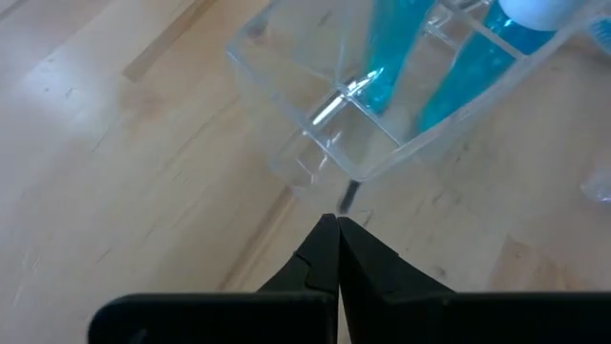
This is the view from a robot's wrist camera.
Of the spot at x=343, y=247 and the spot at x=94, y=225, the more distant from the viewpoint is the spot at x=94, y=225.
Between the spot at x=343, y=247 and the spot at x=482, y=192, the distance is 15 centimetres.
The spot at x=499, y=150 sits 20 centimetres from the camera.
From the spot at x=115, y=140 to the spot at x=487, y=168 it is 25 centimetres.
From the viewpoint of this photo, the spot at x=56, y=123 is 21 centimetres away.
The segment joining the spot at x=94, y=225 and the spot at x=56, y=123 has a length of 8 centimetres.
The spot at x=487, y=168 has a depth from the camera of 20 centimetres.
